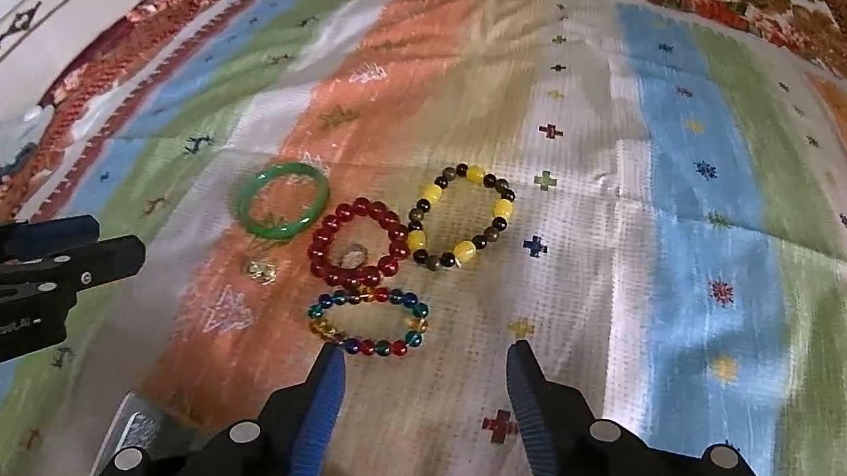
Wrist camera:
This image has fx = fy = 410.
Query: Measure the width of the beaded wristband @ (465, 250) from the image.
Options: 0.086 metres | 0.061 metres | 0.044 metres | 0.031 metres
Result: 0.061 metres
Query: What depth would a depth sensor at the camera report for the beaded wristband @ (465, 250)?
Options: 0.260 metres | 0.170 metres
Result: 0.260 metres
